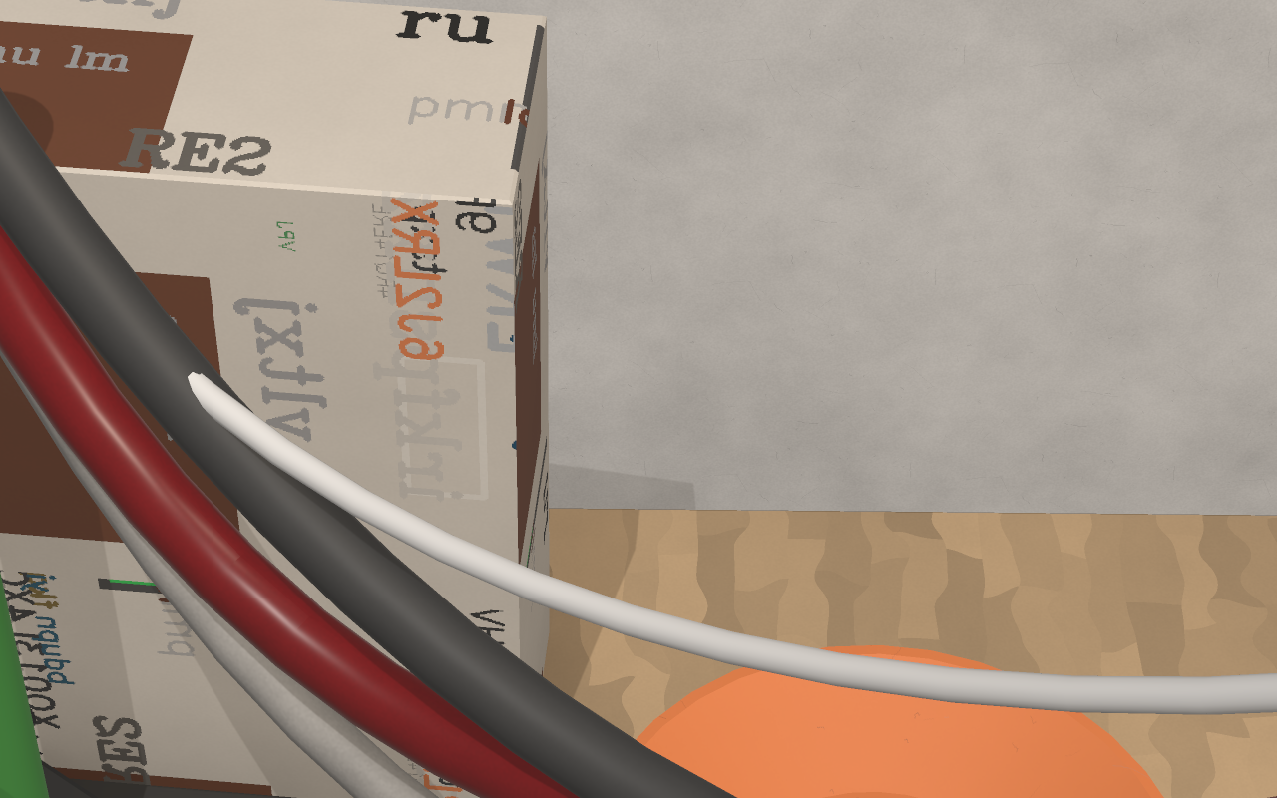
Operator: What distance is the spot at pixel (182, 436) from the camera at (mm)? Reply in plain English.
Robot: Close to 478 mm.
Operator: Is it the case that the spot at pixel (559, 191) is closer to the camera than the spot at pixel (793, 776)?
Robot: nope
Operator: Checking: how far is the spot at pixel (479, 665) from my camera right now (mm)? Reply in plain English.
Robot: Roughly 472 mm.
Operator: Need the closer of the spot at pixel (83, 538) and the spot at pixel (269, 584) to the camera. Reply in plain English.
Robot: The spot at pixel (269, 584) sits closer.
